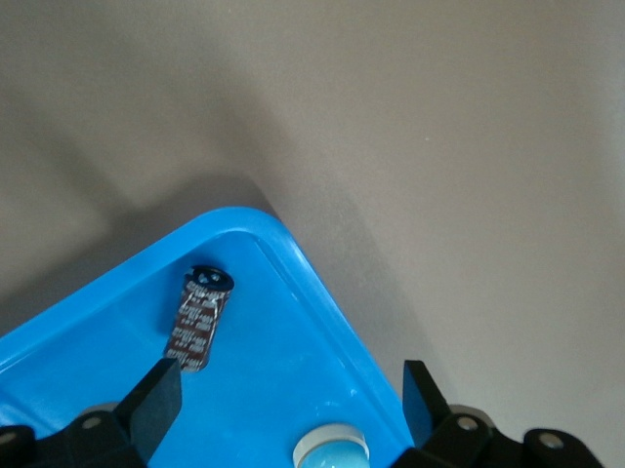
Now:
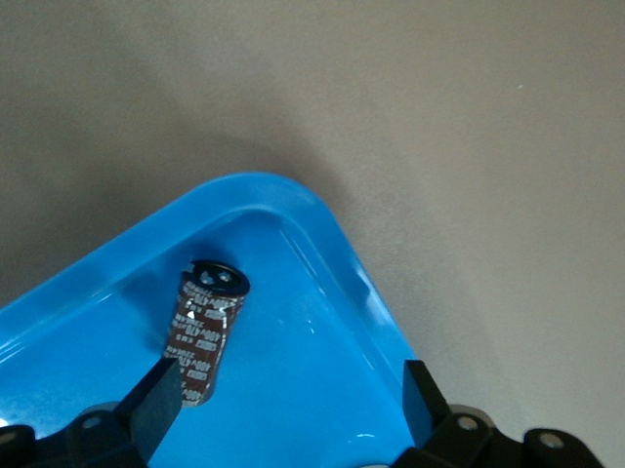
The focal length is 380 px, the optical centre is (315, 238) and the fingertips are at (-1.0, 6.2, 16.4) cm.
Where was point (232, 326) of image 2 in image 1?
[221, 312]
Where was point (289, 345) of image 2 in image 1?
[266, 328]
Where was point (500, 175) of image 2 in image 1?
[417, 200]
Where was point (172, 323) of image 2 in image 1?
[178, 310]
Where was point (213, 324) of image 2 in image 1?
[208, 311]
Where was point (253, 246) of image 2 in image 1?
[236, 254]
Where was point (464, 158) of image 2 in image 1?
[389, 189]
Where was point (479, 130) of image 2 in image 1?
[399, 169]
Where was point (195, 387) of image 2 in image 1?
[195, 357]
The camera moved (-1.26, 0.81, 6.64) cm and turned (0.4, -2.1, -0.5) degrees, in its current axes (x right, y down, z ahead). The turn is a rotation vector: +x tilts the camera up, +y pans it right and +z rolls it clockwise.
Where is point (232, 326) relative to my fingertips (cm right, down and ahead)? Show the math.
Match in image 1: (221, 312)
Lens distortion: small, but there's too little parallax to triangulate reliably
Depth by eye ≈ 16.3 cm
Right of the camera = (x - centre x) · depth / focal length = (232 - 315) · 16.3 / 380 = -3.6 cm
Down from the camera = (y - centre y) · depth / focal length = (326 - 238) · 16.3 / 380 = 3.8 cm
Offset = (right, down, depth) - fingertips = (-3.6, 3.8, 16.3) - (-1.0, 6.2, 16.4) = (-2.6, -2.4, -0.1) cm
Would the fingertips close on that exact spot? no
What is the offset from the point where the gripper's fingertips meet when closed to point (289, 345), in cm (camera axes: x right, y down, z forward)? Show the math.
Match in image 1: (266, 328)
Lens distortion: small
Corrected for the turn = (266, 328) rotated by (-0.4, 2.1, 0.5) degrees = (279, 330)
Disparity in y = 330 - 345 = -15 px
Pixels from centre = 330 - 238 = 92 px
Depth = (focal length · move down - pixels from centre · move ahead) / disparity = (380 · 0.81 - 92 · 6.64) / (-15) = (307.8 - 610.88) / (-15) = -303.08 / (-15) = 20.2 cm
Right of the camera = (x - centre x) · depth / focal length = (289 - 315) · 20.2 / 380 = -1.4 cm
Down from the camera = (y - centre y) · depth / focal length = (345 - 238) · 20.2 / 380 = 5.7 cm
Offset = (right, down, depth) - fingertips = (-1.4, 5.7, 20.2) - (-1.0, 6.2, 16.4) = (-0.4, -0.5, 3.8) cm
Would the fingertips close on that exact spot? no
